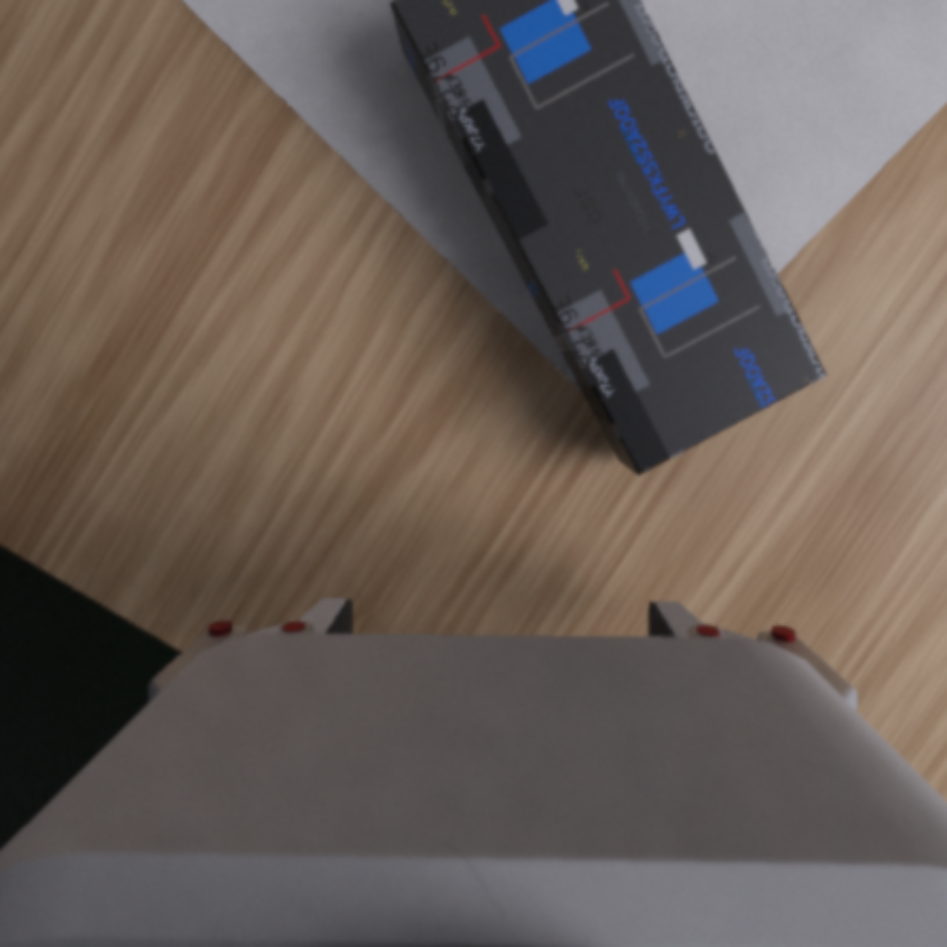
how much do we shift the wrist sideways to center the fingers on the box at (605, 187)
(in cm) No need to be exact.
Right 2 cm.
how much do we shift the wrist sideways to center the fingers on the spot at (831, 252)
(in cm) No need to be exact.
Right 9 cm.
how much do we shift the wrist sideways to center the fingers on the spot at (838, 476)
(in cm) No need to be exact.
Right 9 cm.
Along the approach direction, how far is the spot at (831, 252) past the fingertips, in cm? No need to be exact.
2 cm.
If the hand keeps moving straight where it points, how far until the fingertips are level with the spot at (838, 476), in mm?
19 mm.
